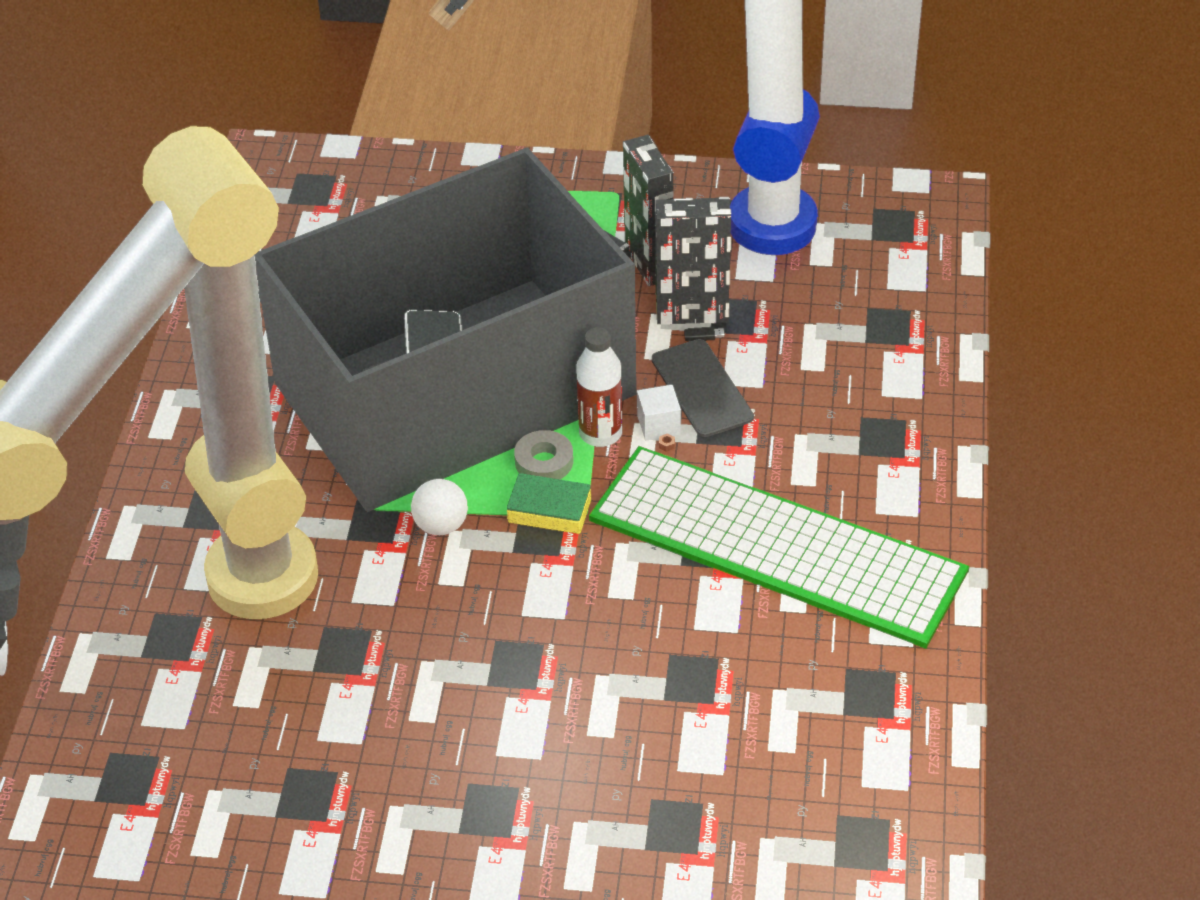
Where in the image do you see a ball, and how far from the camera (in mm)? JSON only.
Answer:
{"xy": [439, 507], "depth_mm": 2759}

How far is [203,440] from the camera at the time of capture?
8.657 ft

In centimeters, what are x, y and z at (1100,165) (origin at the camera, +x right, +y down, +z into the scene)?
(99.6, -56.6, 468.3)

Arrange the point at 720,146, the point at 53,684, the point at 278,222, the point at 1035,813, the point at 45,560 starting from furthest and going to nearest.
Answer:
1. the point at 720,146
2. the point at 45,560
3. the point at 1035,813
4. the point at 278,222
5. the point at 53,684

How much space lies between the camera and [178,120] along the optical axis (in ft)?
15.890

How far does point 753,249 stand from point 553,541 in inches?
22.48

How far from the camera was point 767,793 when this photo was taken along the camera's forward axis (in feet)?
8.336

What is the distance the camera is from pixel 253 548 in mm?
2673

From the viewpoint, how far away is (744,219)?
10.305 feet

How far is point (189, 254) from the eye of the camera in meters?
2.339

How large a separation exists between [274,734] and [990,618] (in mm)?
1625

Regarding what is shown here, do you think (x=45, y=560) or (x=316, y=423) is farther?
(x=45, y=560)

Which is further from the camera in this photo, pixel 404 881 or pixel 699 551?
pixel 699 551

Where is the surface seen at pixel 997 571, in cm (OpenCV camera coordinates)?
(66.8, 20.4, 395.6)

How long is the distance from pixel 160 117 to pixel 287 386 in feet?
6.802

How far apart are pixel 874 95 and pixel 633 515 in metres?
2.215

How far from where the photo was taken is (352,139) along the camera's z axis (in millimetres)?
3331

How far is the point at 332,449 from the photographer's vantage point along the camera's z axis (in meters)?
2.862
